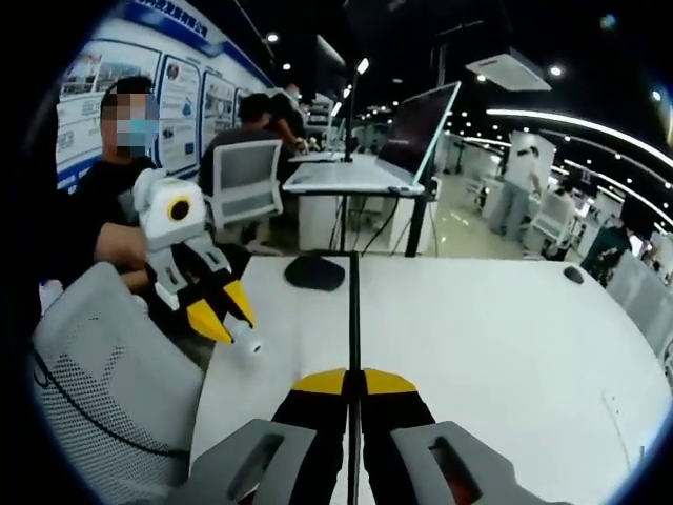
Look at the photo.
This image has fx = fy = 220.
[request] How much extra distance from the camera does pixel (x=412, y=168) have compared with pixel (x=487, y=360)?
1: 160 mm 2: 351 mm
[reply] 1: 160 mm
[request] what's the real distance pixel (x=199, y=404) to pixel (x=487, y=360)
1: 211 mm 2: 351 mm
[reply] 2: 351 mm
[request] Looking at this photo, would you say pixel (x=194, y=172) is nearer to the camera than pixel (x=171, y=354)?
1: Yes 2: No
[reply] 2: No
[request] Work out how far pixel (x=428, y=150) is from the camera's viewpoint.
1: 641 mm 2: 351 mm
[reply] 2: 351 mm
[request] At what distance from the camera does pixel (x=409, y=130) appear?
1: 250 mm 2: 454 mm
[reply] 2: 454 mm
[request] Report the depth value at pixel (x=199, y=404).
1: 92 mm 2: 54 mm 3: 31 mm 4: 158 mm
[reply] 4: 158 mm
